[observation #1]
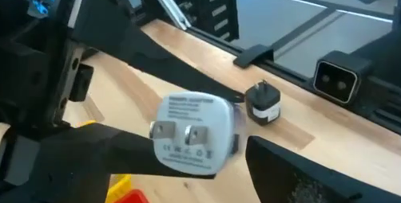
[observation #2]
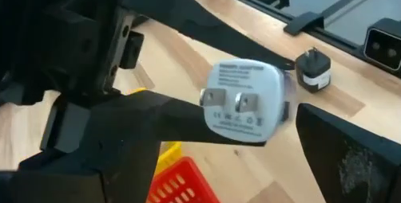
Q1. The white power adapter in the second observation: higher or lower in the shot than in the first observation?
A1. higher

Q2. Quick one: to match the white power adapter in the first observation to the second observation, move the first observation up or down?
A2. up

